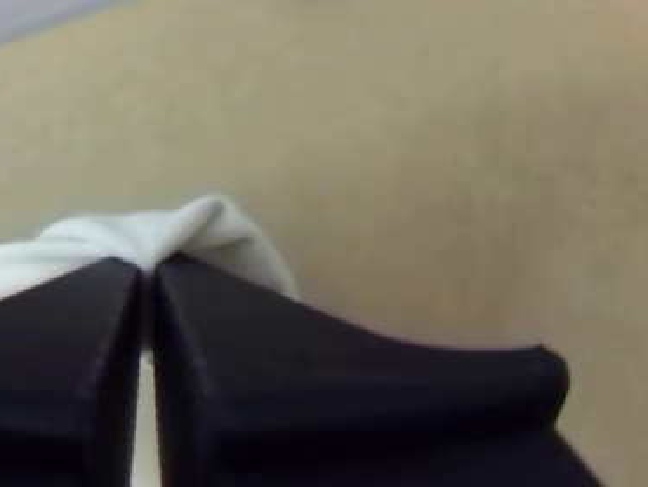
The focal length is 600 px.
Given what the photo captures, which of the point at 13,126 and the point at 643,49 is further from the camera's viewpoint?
the point at 13,126

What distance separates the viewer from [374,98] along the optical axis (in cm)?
25.1

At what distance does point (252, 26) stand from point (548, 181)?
161 millimetres

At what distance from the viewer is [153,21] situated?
29.5cm

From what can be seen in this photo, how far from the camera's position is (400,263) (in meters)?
0.219

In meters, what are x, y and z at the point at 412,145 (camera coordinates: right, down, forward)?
(0.036, -0.038, 0.238)

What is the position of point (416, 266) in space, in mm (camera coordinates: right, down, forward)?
(34, 9, 217)

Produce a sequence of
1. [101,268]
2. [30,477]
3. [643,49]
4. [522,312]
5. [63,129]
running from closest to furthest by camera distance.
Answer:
[30,477] → [101,268] → [522,312] → [643,49] → [63,129]

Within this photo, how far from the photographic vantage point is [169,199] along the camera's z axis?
0.246m

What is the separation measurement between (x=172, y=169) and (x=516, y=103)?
0.495 feet

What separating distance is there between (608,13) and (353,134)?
0.139 m

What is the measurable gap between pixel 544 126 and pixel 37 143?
239 mm

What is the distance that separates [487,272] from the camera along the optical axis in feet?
0.696

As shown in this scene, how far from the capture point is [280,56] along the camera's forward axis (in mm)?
269

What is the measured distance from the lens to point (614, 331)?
19.4cm

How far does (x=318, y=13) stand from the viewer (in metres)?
0.277

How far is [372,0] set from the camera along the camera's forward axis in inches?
10.81

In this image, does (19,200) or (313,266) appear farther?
(19,200)

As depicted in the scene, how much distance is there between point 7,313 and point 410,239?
175 millimetres

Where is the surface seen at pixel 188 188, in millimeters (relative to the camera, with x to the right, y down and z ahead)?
(-57, -23, 247)

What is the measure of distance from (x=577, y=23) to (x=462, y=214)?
111 millimetres

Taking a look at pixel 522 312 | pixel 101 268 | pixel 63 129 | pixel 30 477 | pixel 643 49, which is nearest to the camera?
pixel 30 477

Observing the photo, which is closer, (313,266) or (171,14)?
(313,266)
